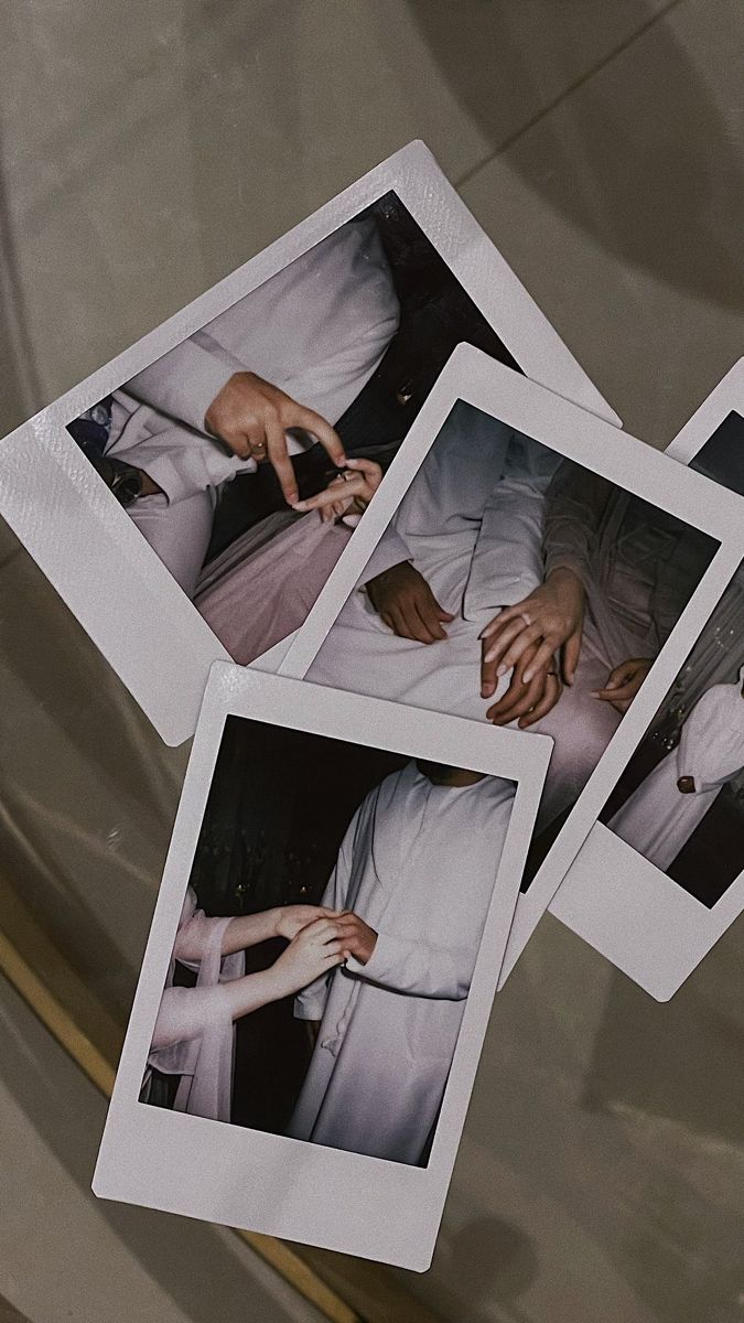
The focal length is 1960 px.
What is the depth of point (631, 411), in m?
0.317
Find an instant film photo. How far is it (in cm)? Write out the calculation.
Pixel: (321, 965)
Edge pixels: (257, 1229), (379, 700)
Size in the image = √((379 - 257)² + (1229 - 700)²) = 543 px
Actual size ≈ 8.6 cm
Depth = focal length · actual size / size in the image = 1960 · 8.6 / 543 = 31.0 cm
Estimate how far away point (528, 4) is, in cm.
32.0
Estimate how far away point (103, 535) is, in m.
0.313
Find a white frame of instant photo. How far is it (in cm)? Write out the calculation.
Pixel: (278, 1160)
Edge pixels: (257, 1229), (379, 700)
Size in the image = √((379 - 257)² + (1229 - 700)²) = 543 px
Actual size ≈ 8.6 cm
Depth = focal length · actual size / size in the image = 1960 · 8.6 / 543 = 31.0 cm
